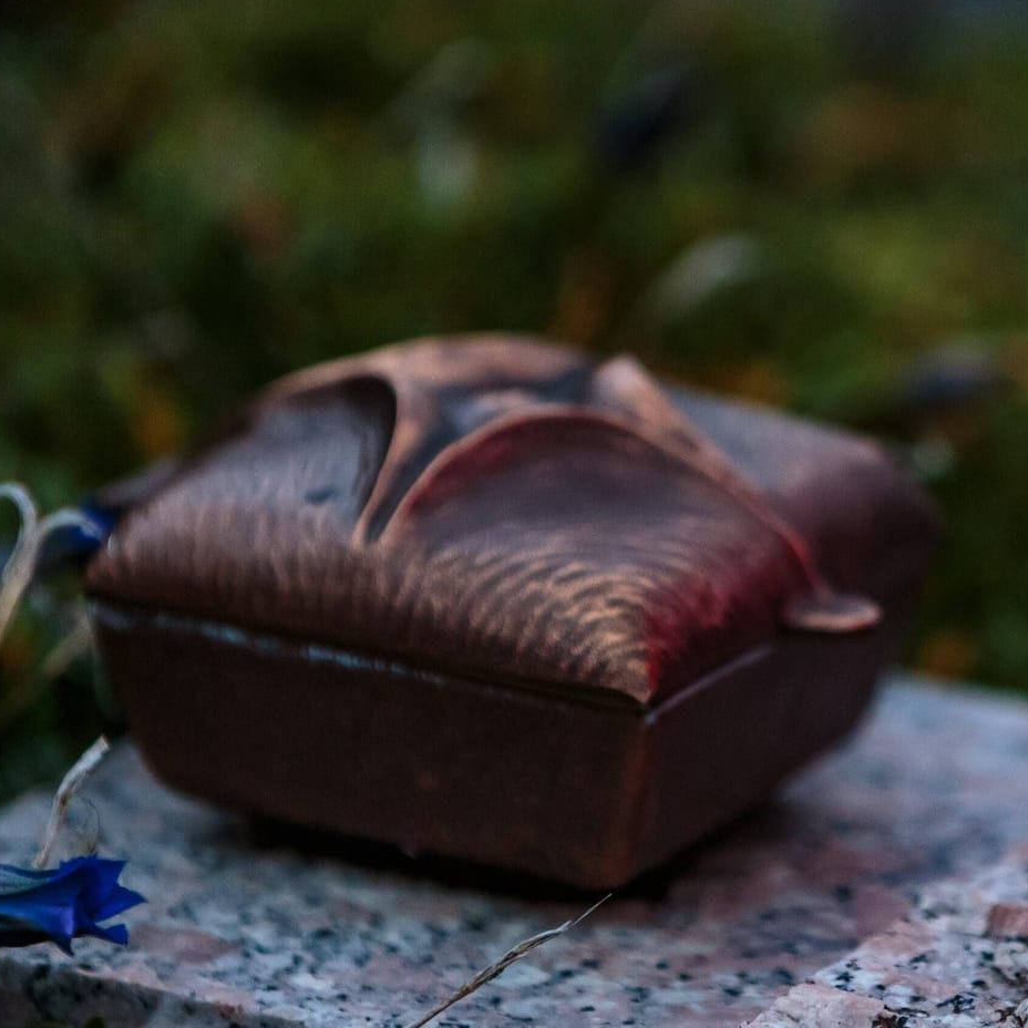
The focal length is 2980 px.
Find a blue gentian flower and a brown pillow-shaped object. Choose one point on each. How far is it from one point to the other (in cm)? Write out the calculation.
Blue gentian flower: pixel (13, 903), depth ≈ 52.5 cm
Brown pillow-shaped object: pixel (509, 605), depth ≈ 60.5 cm
Difference across the image ≈ 9.3 cm
Depth difference = 60.5 − 52.5 = 8.0 cm
Straight-line distance = √(difference across the image² + depth difference²) = √(9.3² + 8.0²) = 12.3 cm
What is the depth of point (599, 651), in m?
0.59
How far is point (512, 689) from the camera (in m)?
0.60
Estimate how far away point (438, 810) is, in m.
0.62
